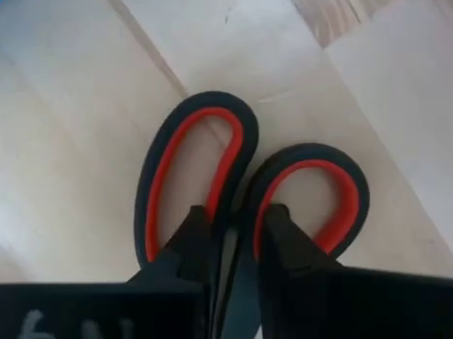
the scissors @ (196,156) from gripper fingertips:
0.027 metres
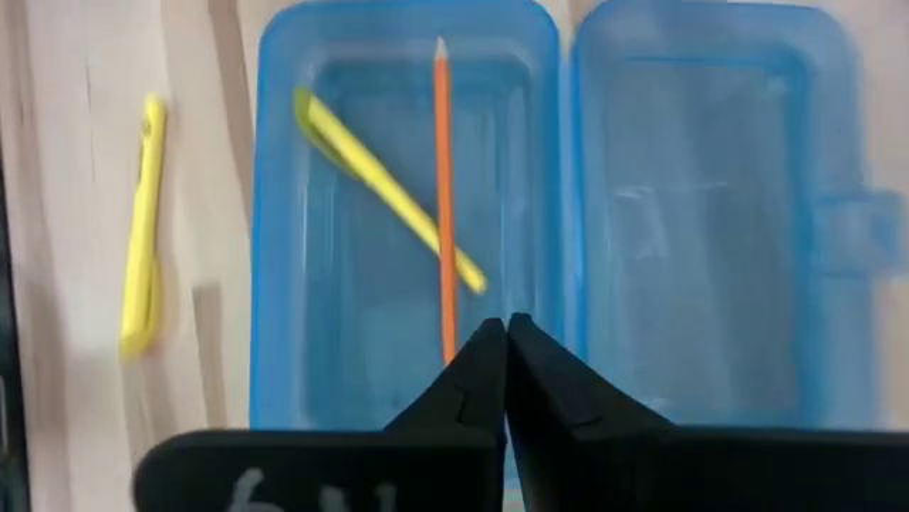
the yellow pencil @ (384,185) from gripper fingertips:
0.145 metres
